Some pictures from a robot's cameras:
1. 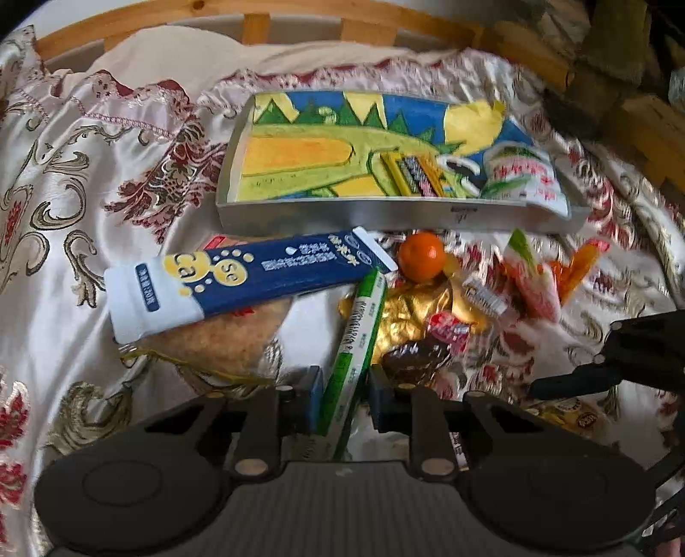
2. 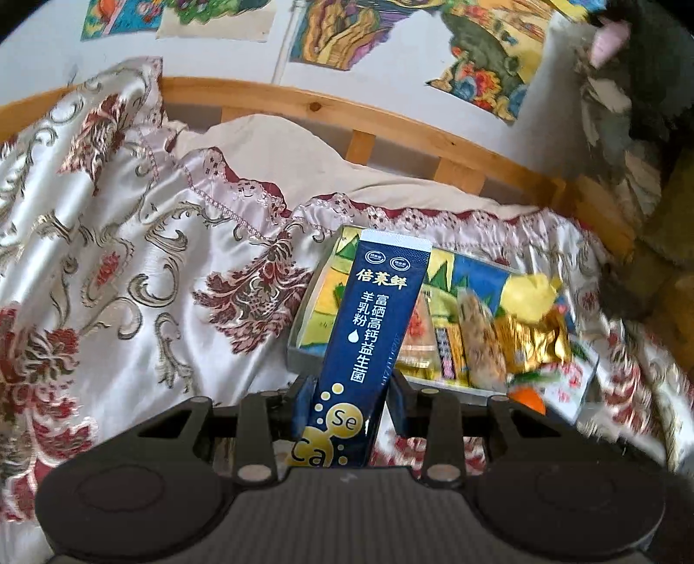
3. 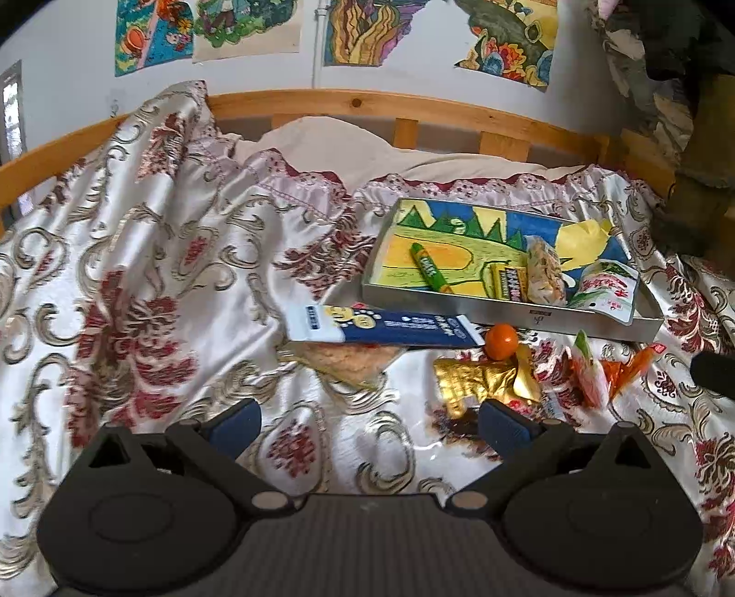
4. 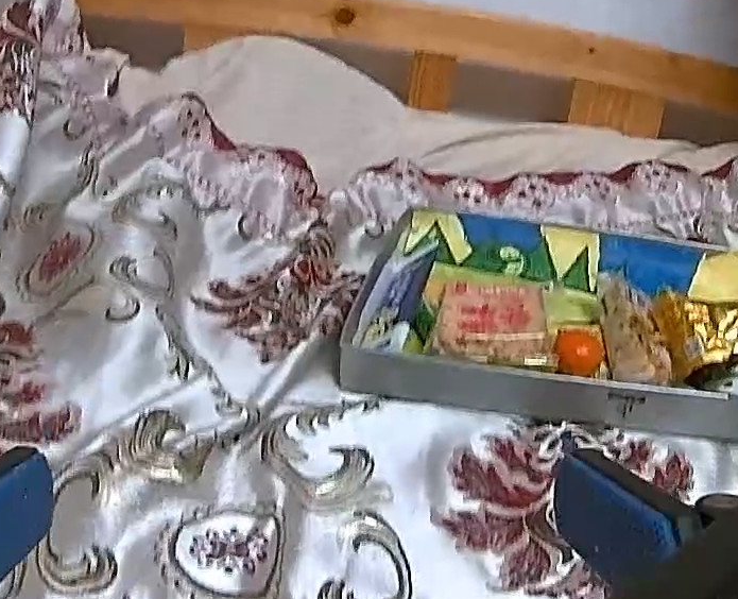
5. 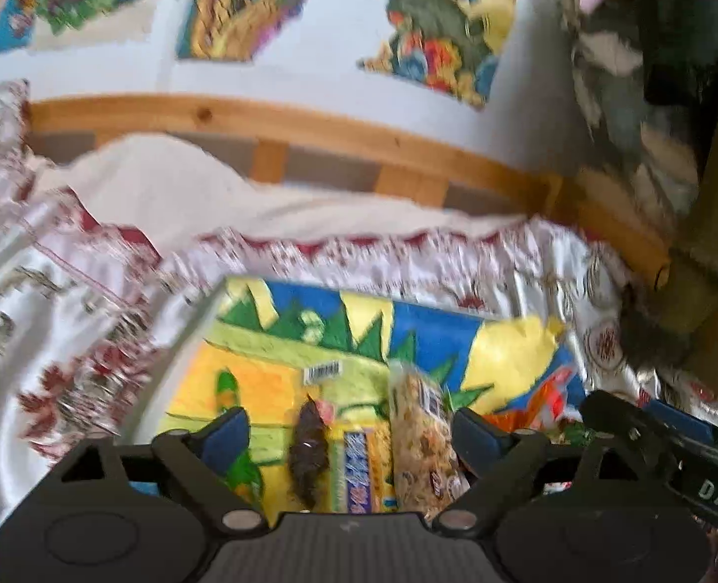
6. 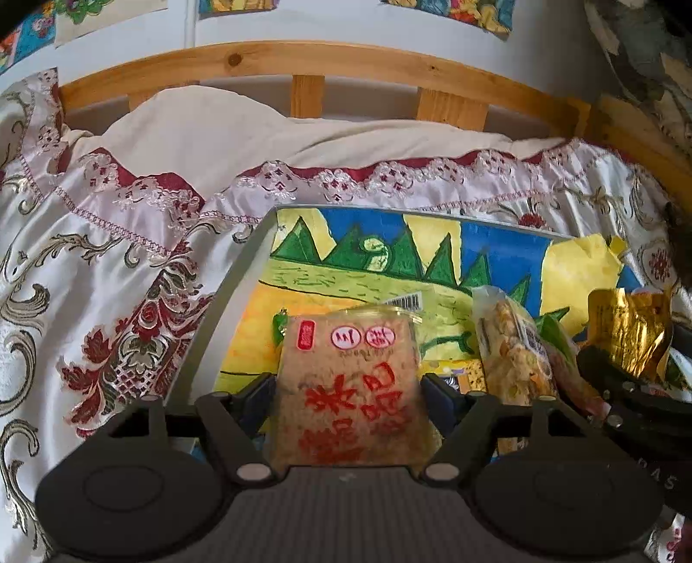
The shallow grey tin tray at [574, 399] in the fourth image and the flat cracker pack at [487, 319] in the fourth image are eighty-three millimetres apart.
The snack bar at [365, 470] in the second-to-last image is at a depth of two hundred twenty-two millimetres.
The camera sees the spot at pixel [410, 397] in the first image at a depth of ninety-seven millimetres.
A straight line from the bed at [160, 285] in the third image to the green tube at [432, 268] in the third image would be three hundred thirteen millimetres long.
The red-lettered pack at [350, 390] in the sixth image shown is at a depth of one hundred fifty-two millimetres.
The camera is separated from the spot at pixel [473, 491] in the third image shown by sixty-two millimetres.
